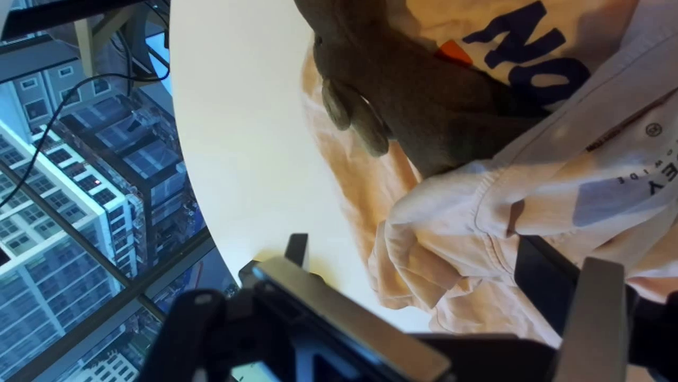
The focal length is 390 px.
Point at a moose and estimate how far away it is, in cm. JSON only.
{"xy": [412, 84], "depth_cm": 22.5}
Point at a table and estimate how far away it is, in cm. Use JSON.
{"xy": [243, 148], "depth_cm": 40.2}
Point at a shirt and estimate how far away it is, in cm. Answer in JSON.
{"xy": [365, 197], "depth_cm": 33.0}
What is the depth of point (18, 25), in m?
0.485
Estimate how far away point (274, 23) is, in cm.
29.0
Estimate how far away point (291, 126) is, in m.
0.340
